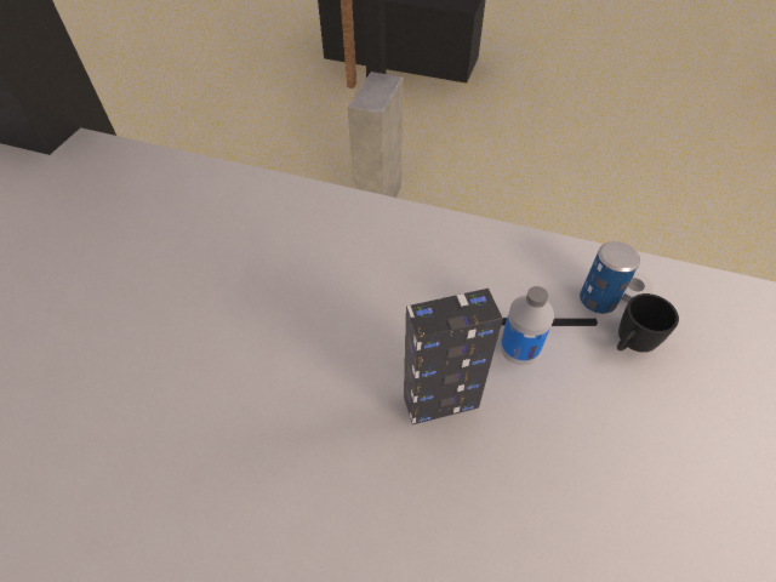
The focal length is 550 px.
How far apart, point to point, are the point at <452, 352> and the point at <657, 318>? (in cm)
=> 43.8 cm
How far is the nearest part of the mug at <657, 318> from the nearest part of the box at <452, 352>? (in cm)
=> 24.2 cm
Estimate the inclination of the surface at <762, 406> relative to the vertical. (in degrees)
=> 90°
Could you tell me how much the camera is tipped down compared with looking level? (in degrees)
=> 52°
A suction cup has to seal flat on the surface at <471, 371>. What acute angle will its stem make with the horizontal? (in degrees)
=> 0°
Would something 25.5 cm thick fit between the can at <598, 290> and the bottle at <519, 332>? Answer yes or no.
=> no
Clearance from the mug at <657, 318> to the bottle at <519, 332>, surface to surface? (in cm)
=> 11.4 cm
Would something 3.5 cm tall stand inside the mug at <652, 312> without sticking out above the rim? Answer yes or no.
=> yes
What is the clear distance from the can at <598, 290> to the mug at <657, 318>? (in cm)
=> 1.9 cm
